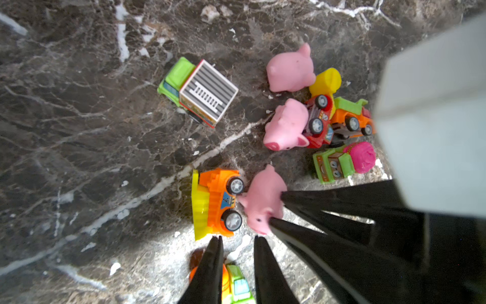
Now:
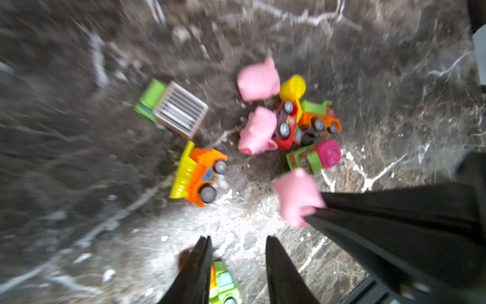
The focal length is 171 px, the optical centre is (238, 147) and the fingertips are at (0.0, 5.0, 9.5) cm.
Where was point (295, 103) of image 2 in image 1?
[329, 97]
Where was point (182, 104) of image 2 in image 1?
[212, 85]
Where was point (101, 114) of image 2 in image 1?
[120, 91]
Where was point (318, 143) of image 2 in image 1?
[351, 145]
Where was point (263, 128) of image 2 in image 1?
[294, 121]
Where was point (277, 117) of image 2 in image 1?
[309, 112]
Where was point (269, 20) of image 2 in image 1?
[303, 8]
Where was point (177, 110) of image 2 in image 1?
[206, 91]
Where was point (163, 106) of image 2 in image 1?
[191, 85]
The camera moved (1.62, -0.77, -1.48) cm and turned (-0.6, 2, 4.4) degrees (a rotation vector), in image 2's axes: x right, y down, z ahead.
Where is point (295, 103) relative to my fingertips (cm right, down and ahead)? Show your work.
Match in image 1: (329, 97)
Lens distortion: small
Corrected for the turn = (329, 97) rotated by (0.6, -2, -4.4) degrees = (318, 89)
Parallax in x = 318 − 295 = 23 px
Pixels from centre = 318 − 238 = 80 px
Depth = (focal length × move right − pixels from centre × move ahead) / parallax = (171 × 1.62 − 80 × (-1.48)) / 23 = (277.02 − (-118.4)) / 23 = 395.42 / 23 = 17.2 cm
Right of the camera ≈ 5.7 cm
Down from the camera ≈ -4.2 cm
From the fingertips = (right, down, depth) − fingertips = (5.7, -4.2, 17.2) − (0.0, 5.0, 9.5) = (5.7, -9.2, 7.7) cm
Would closing now pinch that exact spot? no
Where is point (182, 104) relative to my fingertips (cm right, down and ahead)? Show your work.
Match in image 1: (212, 85)
Lens distortion: small
Corrected for the turn = (212, 85) rotated by (0.6, -2, -4.4) degrees = (201, 85)
Parallax in x = 201 − 182 = 19 px
Pixels from centre = 201 − 238 = -37 px
Depth = (focal length × move right − pixels from centre × move ahead) / parallax = (171 × 1.62 − (-37) × (-1.48)) / 19 = (277.02 − 54.76) / 19 = 222.26 / 19 = 11.7 cm
Right of the camera ≈ -3.8 cm
Down from the camera ≈ -2.7 cm
From the fingertips = (right, down, depth) − fingertips = (-3.8, -2.7, 11.7) − (0.0, 5.0, 9.5) = (-3.8, -7.7, 2.2) cm
Would closing now pinch that exact spot? no
